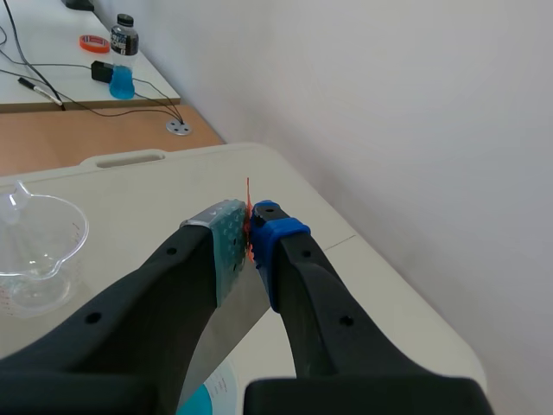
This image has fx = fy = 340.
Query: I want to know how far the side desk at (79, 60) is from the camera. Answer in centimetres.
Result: approximately 103.9 cm
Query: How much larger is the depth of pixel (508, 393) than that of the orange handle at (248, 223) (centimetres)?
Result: approximately 45.6 cm
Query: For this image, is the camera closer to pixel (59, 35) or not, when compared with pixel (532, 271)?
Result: no
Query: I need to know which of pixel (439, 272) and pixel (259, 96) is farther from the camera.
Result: pixel (259, 96)
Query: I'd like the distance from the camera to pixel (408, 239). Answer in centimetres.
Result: approximately 66.2 cm
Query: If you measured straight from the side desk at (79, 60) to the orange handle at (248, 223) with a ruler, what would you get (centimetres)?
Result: approximately 119.3 cm
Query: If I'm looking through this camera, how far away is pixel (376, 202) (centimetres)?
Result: approximately 69.4 cm
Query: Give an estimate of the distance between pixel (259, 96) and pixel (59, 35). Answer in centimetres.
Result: approximately 77.5 cm
